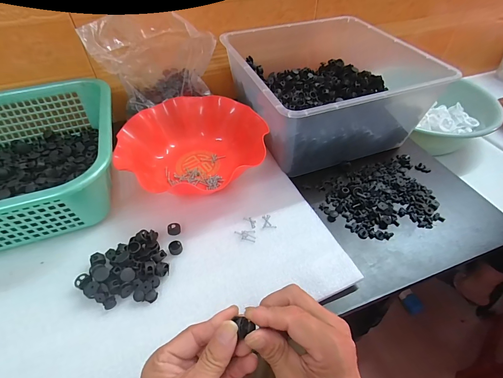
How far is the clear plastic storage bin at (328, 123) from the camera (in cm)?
53.1
